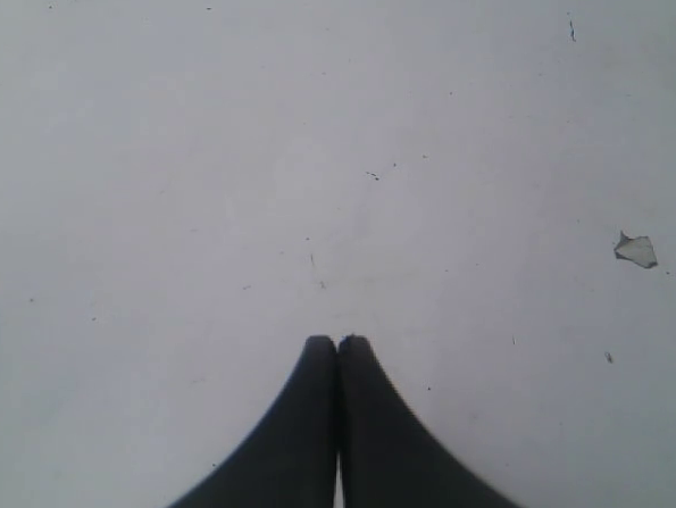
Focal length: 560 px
From the pale flake at pixel (636,250), how far is point (297,232)?
a. 1.381 meters
b. 0.339 meters
c. 0.168 meters
d. 0.684 meters
Answer: c
Tell me the distance from the viewpoint to the pale flake at pixel (636,250).
a. 0.522 meters
b. 1.804 meters
c. 0.971 meters
d. 0.281 meters
Answer: d
I'm wondering how far point (208,80) is from point (139,335).
a. 0.897 meters
b. 0.521 meters
c. 0.176 meters
d. 0.303 meters
Answer: c
what depth is point (208,80) at
a. 0.338 meters
b. 0.689 meters
Answer: a
